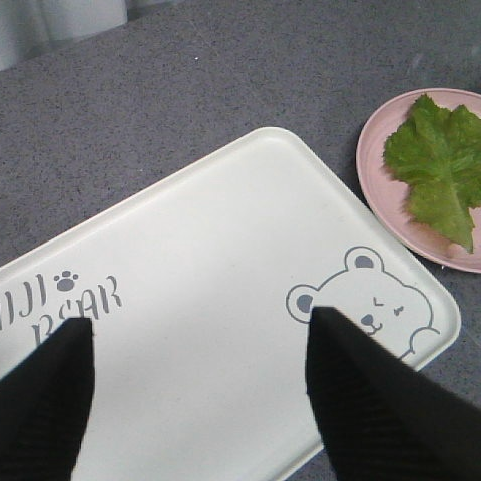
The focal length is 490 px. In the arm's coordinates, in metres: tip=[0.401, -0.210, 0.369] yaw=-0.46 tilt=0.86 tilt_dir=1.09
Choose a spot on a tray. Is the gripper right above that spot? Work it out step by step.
Tray: pixel (196, 278)
Where the gripper would land: (181, 433)
Offset right in the picture: about 0.012 m
Offset up in the picture: about 0.124 m
Picture right, in the arm's axes = (cos(yaw), sin(yaw)) = (cos(-0.46), sin(-0.46)) = (0.896, -0.444)
Picture up, in the arm's axes = (-sin(yaw), cos(yaw)) = (0.444, 0.896)
Move = offset right * picture right + offset up * picture up = 0.012 * (0.896, -0.444) + 0.124 * (0.444, 0.896) = (0.066, 0.106) m
Goal = tip + move = (0.401, -0.210) + (0.066, 0.106) = (0.467, -0.104) m
Length of the move = sqrt(0.066^2 + 0.106^2) = 0.125 m
Lined up (within 0.02 m)? 0.125 >= 0.02, so no
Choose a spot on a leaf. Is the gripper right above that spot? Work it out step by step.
Leaf: pixel (453, 159)
Where the gripper would land: (181, 433)
Offset right in the picture: about 0.258 m
Offset up in the picture: about 0.242 m
Picture right, in the arm's axes = (cos(yaw), sin(yaw)) = (cos(-0.46), sin(-0.46)) = (0.896, -0.444)
Picture up, in the arm's axes = (-sin(yaw), cos(yaw)) = (0.444, 0.896)
Move = offset right * picture right + offset up * picture up = 0.258 * (0.896, -0.444) + 0.242 * (0.444, 0.896) = (0.339, 0.102) m
Goal = tip + move = (0.401, -0.210) + (0.339, 0.102) = (0.740, -0.108) m
Length of the move = sqrt(0.339^2 + 0.102^2) = 0.354 m
Lined up (within 0.02 m)? 0.354 >= 0.02, so no
